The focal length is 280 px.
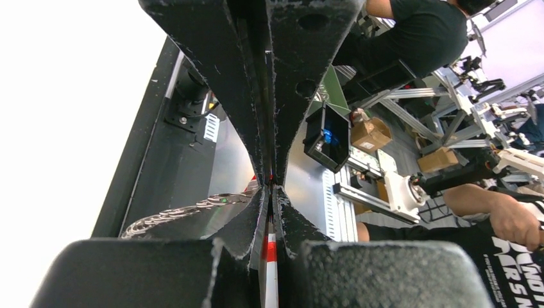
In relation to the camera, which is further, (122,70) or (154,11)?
(122,70)

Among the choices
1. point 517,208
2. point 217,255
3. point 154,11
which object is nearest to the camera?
point 217,255

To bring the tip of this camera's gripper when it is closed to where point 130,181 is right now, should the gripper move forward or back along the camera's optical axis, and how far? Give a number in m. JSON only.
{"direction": "forward", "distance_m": 0.315}

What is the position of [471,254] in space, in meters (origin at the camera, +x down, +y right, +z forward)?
(0.282, 0.567, 0.793)

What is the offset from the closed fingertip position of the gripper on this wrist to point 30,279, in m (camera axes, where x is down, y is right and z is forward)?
(0.133, -0.300, 0.189)

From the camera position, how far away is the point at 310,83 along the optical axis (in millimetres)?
96

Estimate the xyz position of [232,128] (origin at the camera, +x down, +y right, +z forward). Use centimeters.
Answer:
(-6.8, -10.2, 66.1)

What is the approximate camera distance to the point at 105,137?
0.467 meters

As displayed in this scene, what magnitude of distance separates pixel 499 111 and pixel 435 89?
0.729m

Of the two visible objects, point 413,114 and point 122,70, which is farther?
point 413,114

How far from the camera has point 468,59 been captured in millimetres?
3214

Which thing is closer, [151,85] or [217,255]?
[217,255]

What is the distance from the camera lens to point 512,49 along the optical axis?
2964 millimetres

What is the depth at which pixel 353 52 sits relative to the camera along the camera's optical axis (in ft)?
6.393

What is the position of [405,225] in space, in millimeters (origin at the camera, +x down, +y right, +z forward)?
(275, 518, 1106)

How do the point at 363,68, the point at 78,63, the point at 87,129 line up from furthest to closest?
the point at 363,68
the point at 78,63
the point at 87,129

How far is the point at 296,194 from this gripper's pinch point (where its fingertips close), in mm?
567

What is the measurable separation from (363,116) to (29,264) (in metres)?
2.776

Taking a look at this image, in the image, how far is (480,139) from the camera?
11.981 ft

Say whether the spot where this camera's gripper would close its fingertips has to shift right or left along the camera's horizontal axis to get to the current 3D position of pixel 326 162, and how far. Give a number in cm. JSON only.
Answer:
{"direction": "right", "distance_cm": 14.6}

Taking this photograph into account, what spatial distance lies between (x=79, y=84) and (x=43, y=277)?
1.022 feet

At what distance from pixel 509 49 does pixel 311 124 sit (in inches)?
134.82

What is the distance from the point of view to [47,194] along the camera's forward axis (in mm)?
384

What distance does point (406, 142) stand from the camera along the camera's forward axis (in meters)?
3.704

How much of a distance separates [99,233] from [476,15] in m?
2.039

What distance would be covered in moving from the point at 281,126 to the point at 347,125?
2.580ft

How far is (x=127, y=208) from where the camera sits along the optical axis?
445 millimetres
